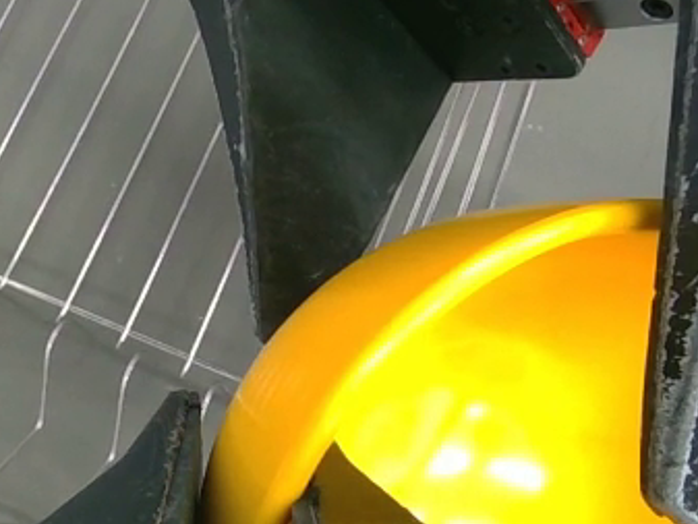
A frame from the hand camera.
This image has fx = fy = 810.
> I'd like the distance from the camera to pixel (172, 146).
0.401 meters
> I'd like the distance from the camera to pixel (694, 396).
0.104 meters
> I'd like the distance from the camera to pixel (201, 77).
0.414 meters
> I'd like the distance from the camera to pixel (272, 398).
0.106 meters
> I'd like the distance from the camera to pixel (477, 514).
0.173 meters
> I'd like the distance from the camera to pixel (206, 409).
0.369 meters
